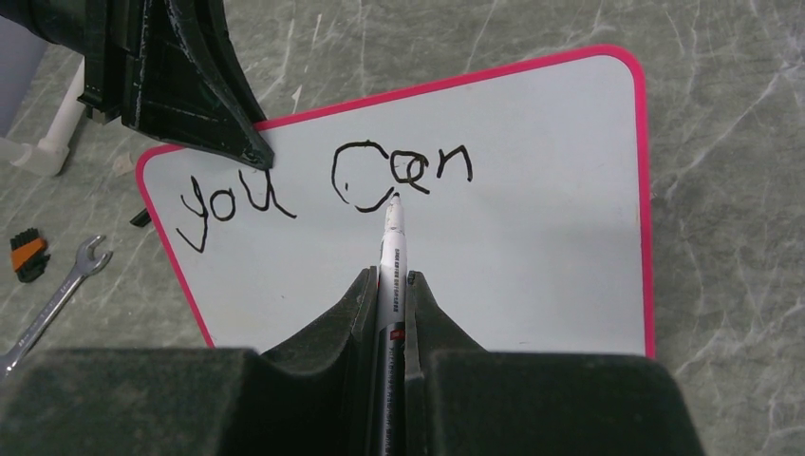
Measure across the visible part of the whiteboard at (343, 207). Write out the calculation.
Actual span ≈ 35.8 cm
Edges: (150, 213), (647, 200)
Span in the image = √((647 − 150)² + (213 − 200)²) = 497 px
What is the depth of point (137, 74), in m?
0.23
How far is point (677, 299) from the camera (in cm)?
35.3
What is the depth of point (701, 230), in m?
0.36
